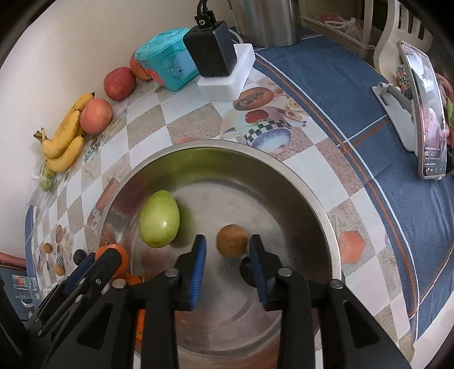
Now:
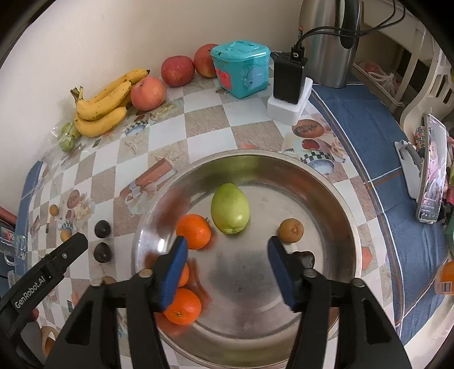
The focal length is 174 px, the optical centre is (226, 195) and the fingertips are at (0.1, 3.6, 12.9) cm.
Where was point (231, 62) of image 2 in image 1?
[149, 58]
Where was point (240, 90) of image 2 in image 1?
[172, 82]
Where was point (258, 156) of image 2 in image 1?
[185, 151]
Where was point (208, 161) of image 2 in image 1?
[138, 170]
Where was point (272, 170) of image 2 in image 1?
[207, 161]
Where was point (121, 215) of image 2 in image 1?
[91, 241]
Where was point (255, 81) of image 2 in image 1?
[186, 68]
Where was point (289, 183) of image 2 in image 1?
[231, 171]
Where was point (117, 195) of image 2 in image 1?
[85, 223]
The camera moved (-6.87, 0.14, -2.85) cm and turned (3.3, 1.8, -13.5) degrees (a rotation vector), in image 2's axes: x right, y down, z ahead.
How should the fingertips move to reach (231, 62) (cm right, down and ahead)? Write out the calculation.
Match in image 1: (149, 58)
Lens distortion: too large to triangulate
Depth ≈ 19.7 cm
Right of the camera ≈ 0.7 cm
Down from the camera ≈ -19.0 cm
Offset = (right, down, depth) - fingertips = (0.7, -19.0, 19.7) - (0.1, 3.6, 12.9) = (0.6, -22.6, 6.8) cm
Between the fingers? no
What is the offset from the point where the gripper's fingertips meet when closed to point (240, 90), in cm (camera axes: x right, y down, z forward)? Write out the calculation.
Match in image 1: (172, 82)
Lens distortion: too large to triangulate
Depth ≈ 24.7 cm
Right of the camera ≈ 2.3 cm
Down from the camera ≈ -17.1 cm
Offset = (right, down, depth) - fingertips = (2.3, -17.1, 24.7) - (0.1, 3.6, 12.9) = (2.2, -20.7, 11.8) cm
Between the fingers? no
